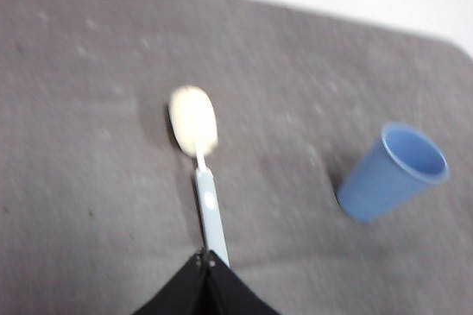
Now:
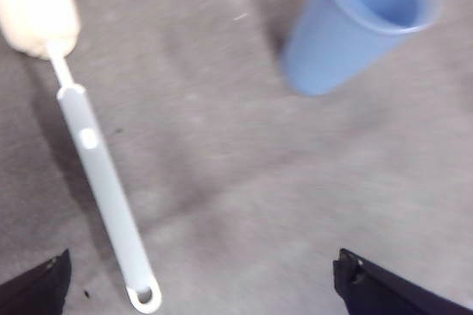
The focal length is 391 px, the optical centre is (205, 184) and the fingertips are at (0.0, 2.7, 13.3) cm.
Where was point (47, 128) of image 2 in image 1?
[181, 192]
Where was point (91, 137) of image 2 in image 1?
[211, 201]
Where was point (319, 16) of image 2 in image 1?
[371, 164]
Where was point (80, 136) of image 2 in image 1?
[205, 199]
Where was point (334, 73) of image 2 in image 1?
[377, 204]
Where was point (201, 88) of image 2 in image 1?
[281, 195]
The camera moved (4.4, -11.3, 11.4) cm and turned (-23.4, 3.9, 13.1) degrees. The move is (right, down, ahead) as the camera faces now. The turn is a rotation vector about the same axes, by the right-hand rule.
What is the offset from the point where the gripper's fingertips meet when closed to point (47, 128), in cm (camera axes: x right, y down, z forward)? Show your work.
In image 1: (181, 192)
Lens distortion: small
With the camera's turn undone = (181, 192) rotated by (23.4, -3.9, -13.1) degrees = (134, 34)
Shift in y = 34 - 128 = -94 px
Pixels from centre = 34 - 184 = -150 px
Depth = (focal length * move down - pixels from centre * move ahead) / shift = (391 * (-11.3) - (-150) * 11.4) / (-94) = (-4418.3 - (-1710)) / (-94) = -2708.3 / (-94) = 28.8 cm
Right of the camera = (x - centre x) * depth / focal length = (47 - 205) * 28.8 / 391 = -11.6 cm
Down from the camera = (y - centre y) * depth / focal length = (128 - 184) * 28.8 / 391 = -4.1 cm
From the fingertips = (right, down, depth) - fingertips = (-11.6, -4.1, 28.8) - (0.0, 2.7, 13.3) = (-11.6, -6.8, 15.5) cm
If I closed now, would that point be between the fingertips? no
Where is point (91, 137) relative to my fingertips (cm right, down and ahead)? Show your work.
In image 1: (211, 201)
Lens distortion: small
With the camera's turn undone = (211, 201) rotated by (23.4, -3.9, -13.1) degrees = (168, 37)
Shift in y = 37 - 137 = -100 px
Pixels from centre = 37 - 184 = -147 px
Depth = (focal length * move down - pixels from centre * move ahead) / shift = (391 * (-11.3) - (-147) * 11.4) / (-100) = (-4418.3 - (-1675.8)) / (-100) = -2742.5 / (-100) = 27.4 cm
Right of the camera = (x - centre x) * depth / focal length = (91 - 205) * 27.4 / 391 = -8.0 cm
Down from the camera = (y - centre y) * depth / focal length = (137 - 184) * 27.4 / 391 = -3.3 cm
From the fingertips = (right, down, depth) - fingertips = (-8.0, -3.3, 27.4) - (0.0, 2.7, 13.3) = (-8.0, -6.0, 14.1) cm
If I closed now, would that point be between the fingertips? no
